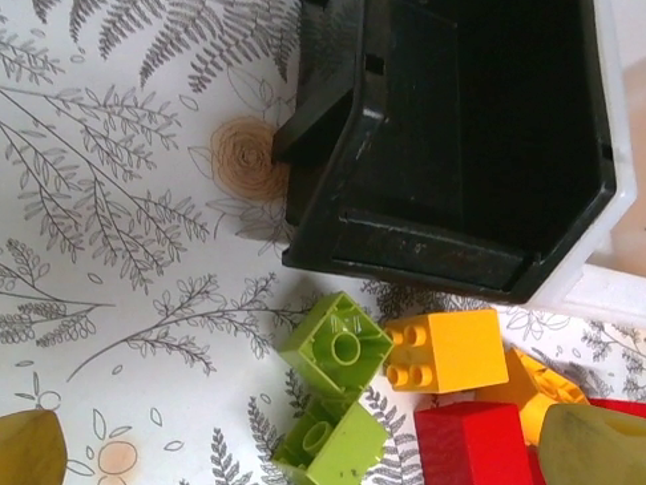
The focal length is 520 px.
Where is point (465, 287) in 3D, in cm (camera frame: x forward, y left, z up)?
(22.4, -6.1, -1.9)

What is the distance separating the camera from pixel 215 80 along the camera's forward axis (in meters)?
0.227

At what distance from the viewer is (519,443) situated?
21.9 centimetres

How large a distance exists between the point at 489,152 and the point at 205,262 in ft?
0.518

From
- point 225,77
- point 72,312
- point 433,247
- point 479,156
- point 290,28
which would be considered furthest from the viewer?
point 479,156

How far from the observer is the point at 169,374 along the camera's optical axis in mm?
189

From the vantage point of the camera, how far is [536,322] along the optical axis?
286mm

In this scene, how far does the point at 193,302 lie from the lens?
20.0 cm

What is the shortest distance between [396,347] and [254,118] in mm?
119

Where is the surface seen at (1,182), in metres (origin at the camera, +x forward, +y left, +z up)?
(0.176, 0.114, 0.021)

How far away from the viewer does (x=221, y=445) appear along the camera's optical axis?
0.192m

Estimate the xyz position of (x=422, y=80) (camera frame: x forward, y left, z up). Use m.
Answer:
(0.284, -0.054, 0.088)

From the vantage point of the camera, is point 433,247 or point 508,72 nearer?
point 433,247

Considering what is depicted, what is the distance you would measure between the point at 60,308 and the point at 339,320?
0.346 feet

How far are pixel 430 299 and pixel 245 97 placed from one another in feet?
0.425

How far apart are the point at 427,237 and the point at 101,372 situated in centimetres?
13.1

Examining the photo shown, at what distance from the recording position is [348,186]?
17.5 cm

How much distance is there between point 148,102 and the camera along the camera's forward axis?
210mm

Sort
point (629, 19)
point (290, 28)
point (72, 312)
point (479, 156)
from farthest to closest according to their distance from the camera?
1. point (629, 19)
2. point (479, 156)
3. point (290, 28)
4. point (72, 312)

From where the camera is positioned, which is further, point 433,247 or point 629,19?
point 629,19

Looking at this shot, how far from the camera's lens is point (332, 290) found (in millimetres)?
231

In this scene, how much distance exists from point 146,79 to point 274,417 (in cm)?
14.9
